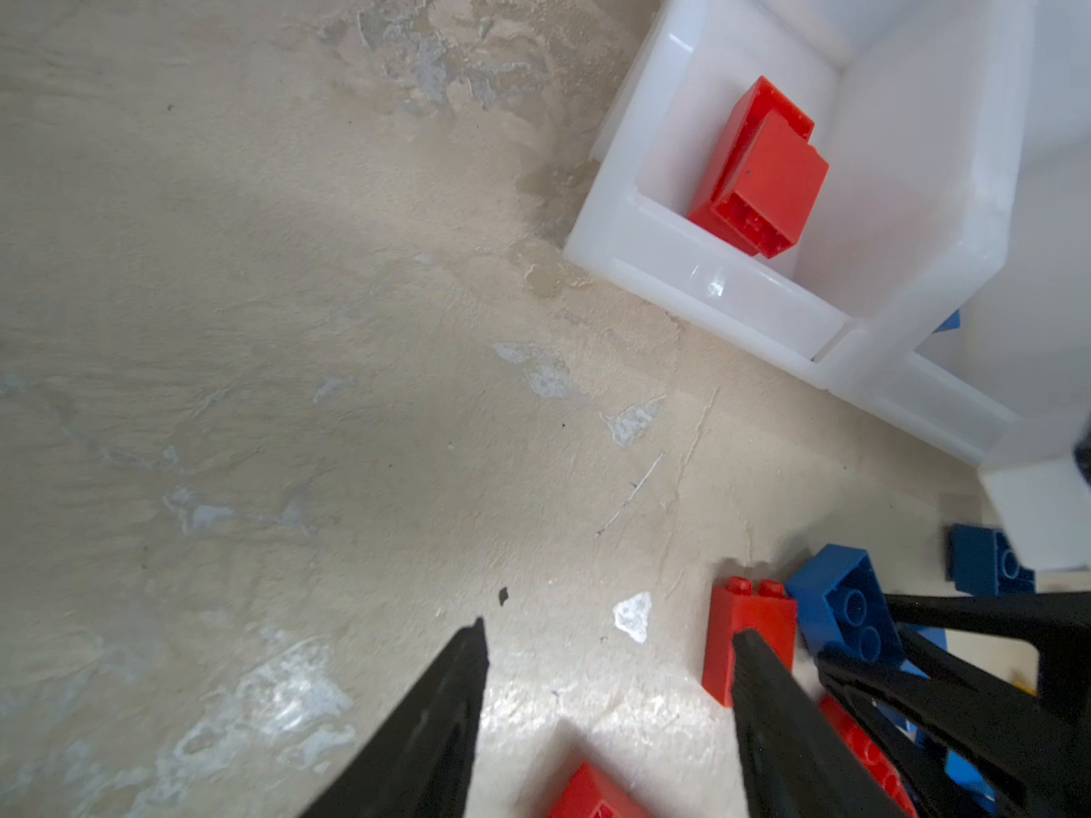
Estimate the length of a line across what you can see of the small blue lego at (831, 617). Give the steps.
True size: about 3.8 cm
Endpoints: (799, 629), (884, 598)
Apparent size = sqrt((884 - 799)^2 + (629 - 598)^2) = 90 px
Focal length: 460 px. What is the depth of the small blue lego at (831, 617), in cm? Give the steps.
Depth = focal length * true size / apparent size = 460 * 3.8 / 90 = 19.4 cm
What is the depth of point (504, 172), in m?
0.18
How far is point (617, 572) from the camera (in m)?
0.18
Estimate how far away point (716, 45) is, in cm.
21.7
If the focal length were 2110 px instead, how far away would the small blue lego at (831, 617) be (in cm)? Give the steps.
Depth = focal length * true size / apparent size = 2110 * 3.8 / 90 = 89.1 cm
